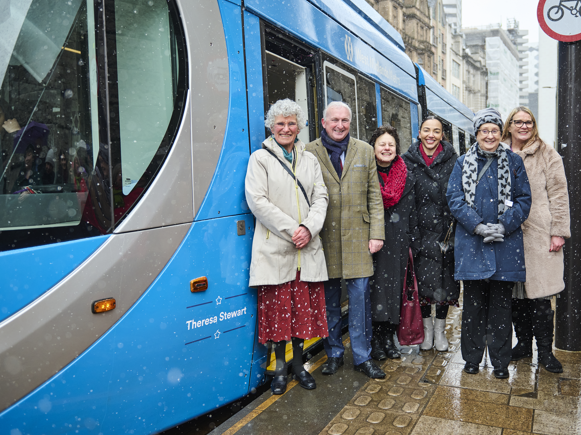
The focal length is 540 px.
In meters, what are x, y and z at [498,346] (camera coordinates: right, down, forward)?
(1.54, 0.96, 4.03)

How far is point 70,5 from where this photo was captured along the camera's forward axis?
2.58 m

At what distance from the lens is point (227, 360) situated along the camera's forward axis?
3338mm

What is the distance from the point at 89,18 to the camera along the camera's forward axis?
2622 millimetres

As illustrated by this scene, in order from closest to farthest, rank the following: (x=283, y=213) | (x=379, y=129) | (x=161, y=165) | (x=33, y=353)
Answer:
1. (x=33, y=353)
2. (x=161, y=165)
3. (x=283, y=213)
4. (x=379, y=129)

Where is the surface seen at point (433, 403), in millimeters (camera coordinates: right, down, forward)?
(927, 1209, 3519)

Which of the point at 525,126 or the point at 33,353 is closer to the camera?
the point at 33,353

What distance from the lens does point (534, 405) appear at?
3.49 m

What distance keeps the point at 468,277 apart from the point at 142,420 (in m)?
2.42

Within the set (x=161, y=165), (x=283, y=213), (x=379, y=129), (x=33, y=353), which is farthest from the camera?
(x=379, y=129)

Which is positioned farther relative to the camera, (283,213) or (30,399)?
(283,213)

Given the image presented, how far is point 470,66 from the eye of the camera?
80.0 m

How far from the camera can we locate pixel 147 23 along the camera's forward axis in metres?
2.92

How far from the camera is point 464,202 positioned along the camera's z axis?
13.1 ft

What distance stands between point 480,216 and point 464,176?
0.33 m

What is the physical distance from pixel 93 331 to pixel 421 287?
2770mm

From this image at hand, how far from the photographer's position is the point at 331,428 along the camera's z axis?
3.15 metres

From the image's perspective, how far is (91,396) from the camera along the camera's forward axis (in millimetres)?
2632

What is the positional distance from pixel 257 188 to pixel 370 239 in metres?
1.15

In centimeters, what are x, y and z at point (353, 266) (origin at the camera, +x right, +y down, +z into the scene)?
(48, 37, 408)

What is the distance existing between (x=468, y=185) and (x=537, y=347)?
1571mm

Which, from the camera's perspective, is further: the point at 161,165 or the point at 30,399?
the point at 161,165

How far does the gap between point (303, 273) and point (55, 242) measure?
1.74m
